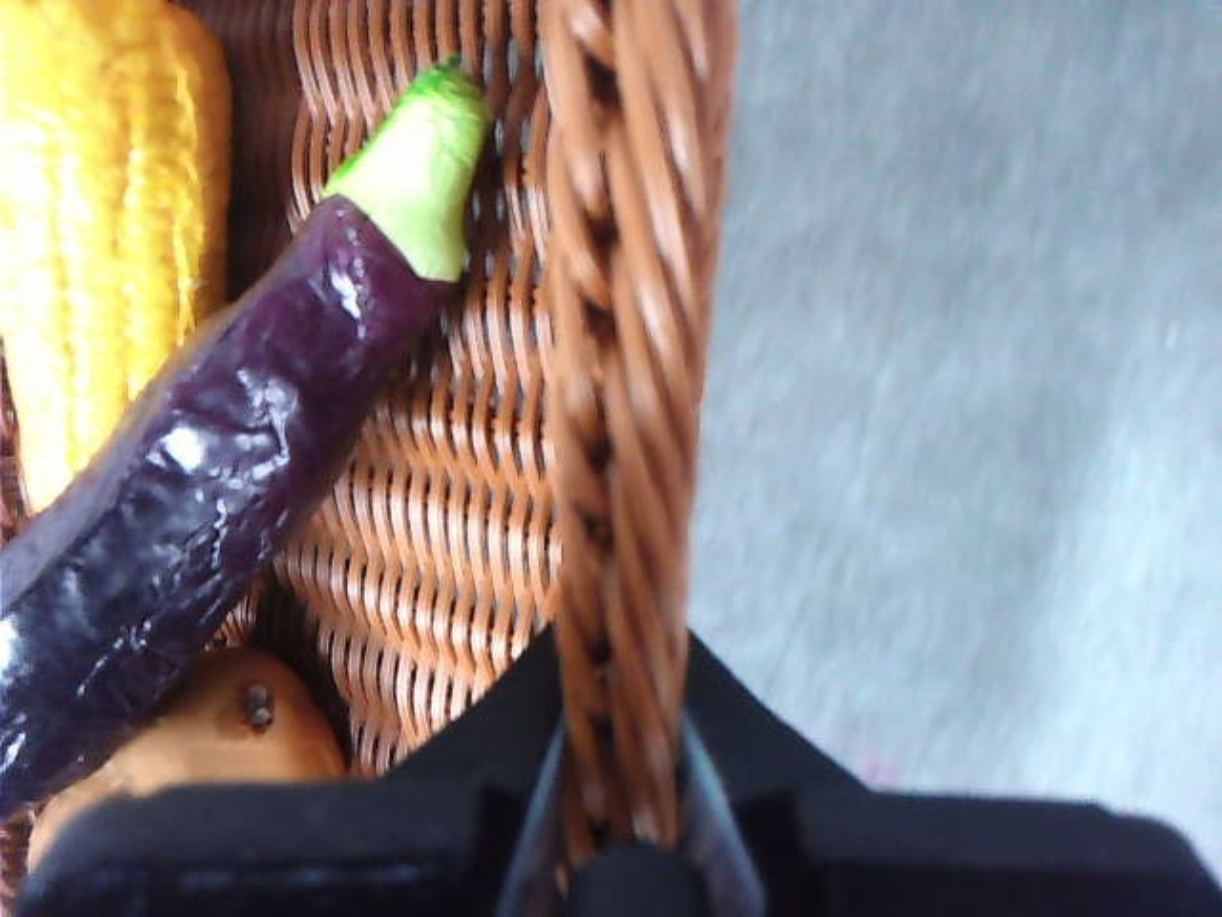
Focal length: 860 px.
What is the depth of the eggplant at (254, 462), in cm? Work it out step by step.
Physical size ≈ 3.8 cm
Opposite edges: (154, 376), (309, 509)
Size in the image = sqrt((309 - 154)^2 + (509 - 376)^2) = 204 px
Depth = focal length * physical size / size in the image = 860 * 3.8 / 204 = 16.0 cm
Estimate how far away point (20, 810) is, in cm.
16.4
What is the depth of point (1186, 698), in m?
0.178
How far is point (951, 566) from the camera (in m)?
0.193
